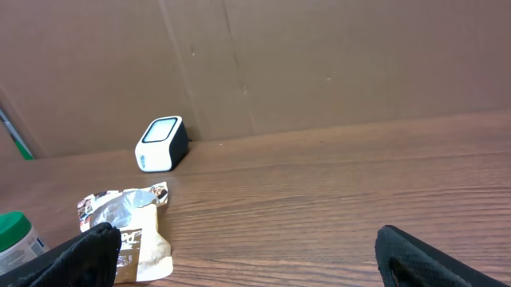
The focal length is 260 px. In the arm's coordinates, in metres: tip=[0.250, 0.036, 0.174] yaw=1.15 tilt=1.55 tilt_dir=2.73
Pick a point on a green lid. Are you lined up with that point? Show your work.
Green lid: pixel (14, 223)
Spot straight below the gripper: below the image
Error right in the image ≈ -0.351 m
Error up in the image ≈ 0.190 m
Image right, in the arm's axes = (cos(yaw), sin(yaw)) = (cos(1.15), sin(1.15)) = (0.408, 0.913)
Image up, in the arm's axes = (-sin(yaw), cos(yaw)) = (-0.913, 0.408)
Move = error right * image right + error up * image up = -0.351 * (0.408, 0.913) + 0.190 * (-0.913, 0.408) = (-0.317, -0.243) m
Target = tip + move = (0.250, 0.036) + (-0.317, -0.243) = (-0.067, -0.207) m
Distance to move = sqrt((-0.317)^2 + (-0.243)^2) = 0.399 m
Lined up (within 0.02 m)? 0.399 >= 0.02, so no
